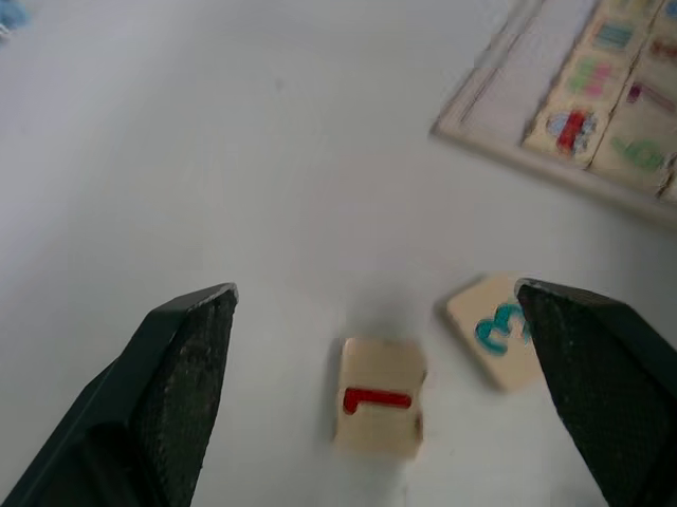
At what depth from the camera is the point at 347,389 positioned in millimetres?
135

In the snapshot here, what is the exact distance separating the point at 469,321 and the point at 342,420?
54 millimetres

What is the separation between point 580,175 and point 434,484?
0.14m

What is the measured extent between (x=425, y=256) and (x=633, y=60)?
15.8 centimetres

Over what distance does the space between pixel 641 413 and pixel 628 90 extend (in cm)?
19.3

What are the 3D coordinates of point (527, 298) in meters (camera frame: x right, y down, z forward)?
(0.044, 0.011, 0.099)

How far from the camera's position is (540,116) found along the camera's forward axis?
192 mm

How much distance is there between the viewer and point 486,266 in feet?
0.51

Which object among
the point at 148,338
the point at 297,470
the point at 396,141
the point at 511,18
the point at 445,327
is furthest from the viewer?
the point at 511,18

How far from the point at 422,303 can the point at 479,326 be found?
21 mm

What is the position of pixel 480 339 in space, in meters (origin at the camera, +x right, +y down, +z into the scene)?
(0.048, 0.029, 0.140)

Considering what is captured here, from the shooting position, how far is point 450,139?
0.620ft

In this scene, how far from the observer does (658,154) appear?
0.579 feet

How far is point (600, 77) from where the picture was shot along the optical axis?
0.20 m

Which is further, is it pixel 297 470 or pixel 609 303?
pixel 297 470

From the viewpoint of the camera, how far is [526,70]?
0.688 feet

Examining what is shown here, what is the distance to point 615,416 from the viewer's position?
0.07 m

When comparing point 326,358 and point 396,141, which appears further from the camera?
point 396,141

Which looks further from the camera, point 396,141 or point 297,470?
point 396,141

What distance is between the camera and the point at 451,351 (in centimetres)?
14.1

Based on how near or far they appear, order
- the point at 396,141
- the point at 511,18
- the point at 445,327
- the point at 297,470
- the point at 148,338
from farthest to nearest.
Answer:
the point at 511,18
the point at 396,141
the point at 445,327
the point at 297,470
the point at 148,338

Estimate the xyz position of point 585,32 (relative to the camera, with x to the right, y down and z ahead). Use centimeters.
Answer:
(13.2, -11.9, 22.2)

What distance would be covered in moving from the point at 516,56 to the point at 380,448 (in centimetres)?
20.1
